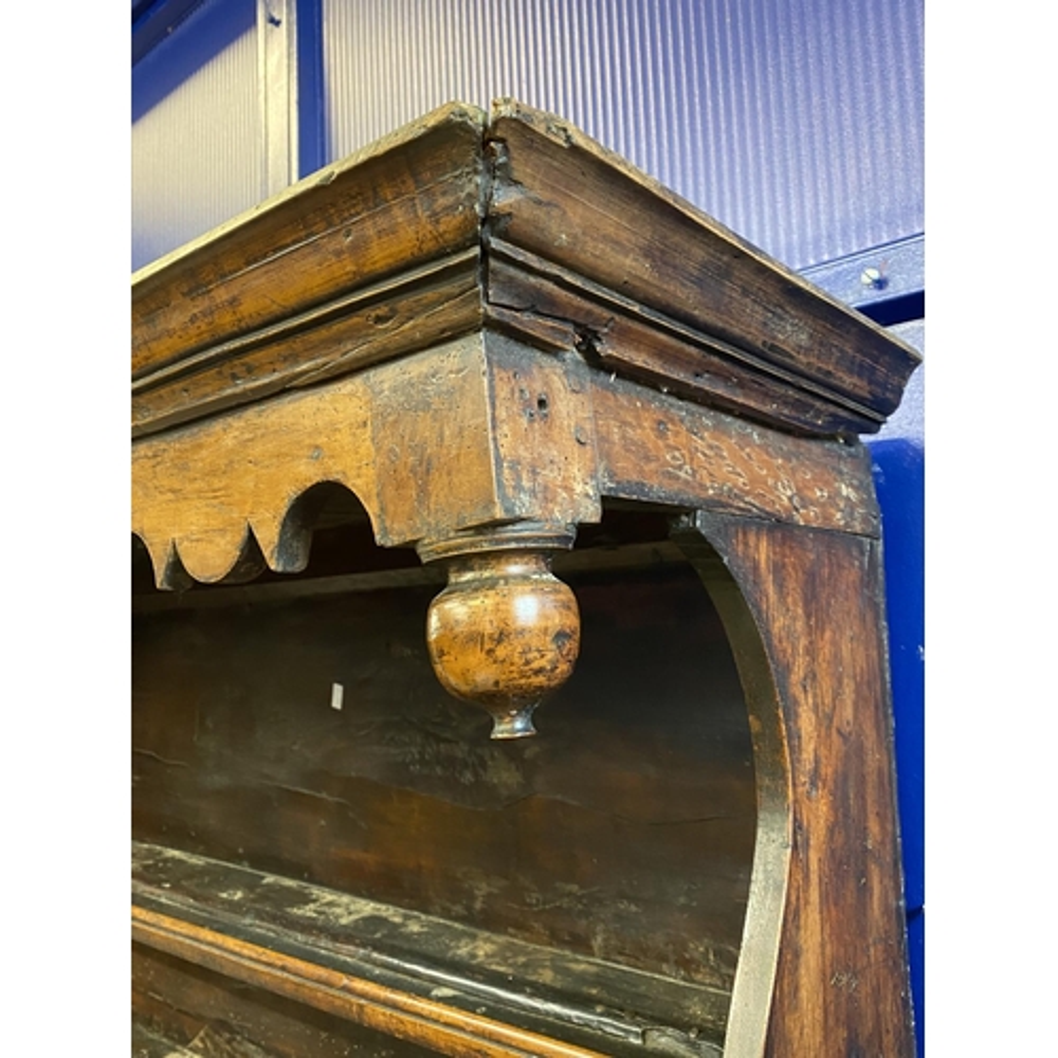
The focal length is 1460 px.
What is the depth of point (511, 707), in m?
0.712
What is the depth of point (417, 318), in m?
0.729
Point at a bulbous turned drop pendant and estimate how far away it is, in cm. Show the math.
Pixel: (504, 635)
Edge pixels: (498, 551), (511, 737)
Apparent size = sqrt((511 - 498)**2 + (737 - 551)**2) = 186 px
Actual size ~ 9.0 cm
Depth = focal length * actual size / apparent size = 1460 * 9.0 / 186 = 70.6 cm
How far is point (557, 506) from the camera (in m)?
0.726
